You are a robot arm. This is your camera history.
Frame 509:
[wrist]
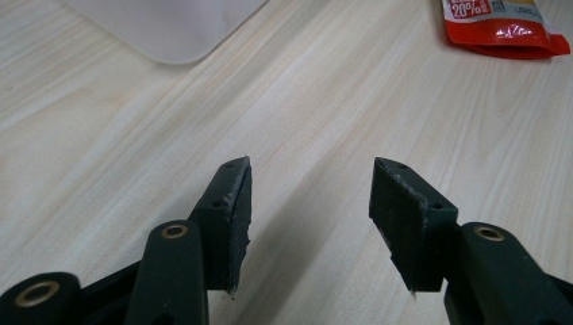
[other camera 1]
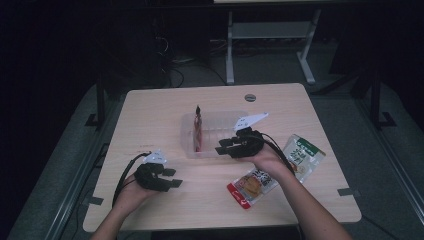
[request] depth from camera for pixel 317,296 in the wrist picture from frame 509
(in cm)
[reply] 12.3 centimetres
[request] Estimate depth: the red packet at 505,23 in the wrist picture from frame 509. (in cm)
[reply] 19.1 centimetres
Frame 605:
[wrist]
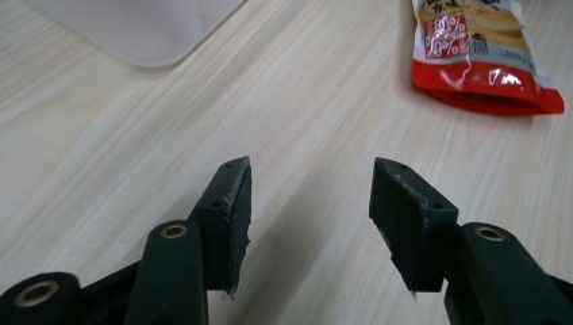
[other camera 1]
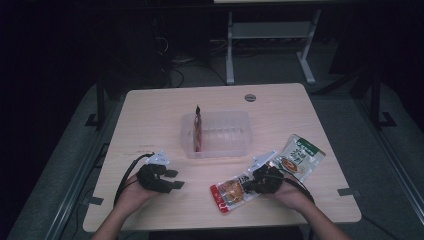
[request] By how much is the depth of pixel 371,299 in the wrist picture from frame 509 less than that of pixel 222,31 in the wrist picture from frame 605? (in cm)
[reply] 4.2 centimetres
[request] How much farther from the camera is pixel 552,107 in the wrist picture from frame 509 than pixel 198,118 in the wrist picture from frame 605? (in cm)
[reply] 4.5 centimetres
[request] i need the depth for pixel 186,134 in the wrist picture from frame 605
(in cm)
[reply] 14.0 centimetres
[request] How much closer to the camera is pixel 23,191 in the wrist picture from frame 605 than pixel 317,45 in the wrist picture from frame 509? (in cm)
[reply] 5.9 centimetres
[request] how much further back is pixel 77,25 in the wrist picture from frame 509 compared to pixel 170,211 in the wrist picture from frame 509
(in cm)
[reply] 2.9 centimetres
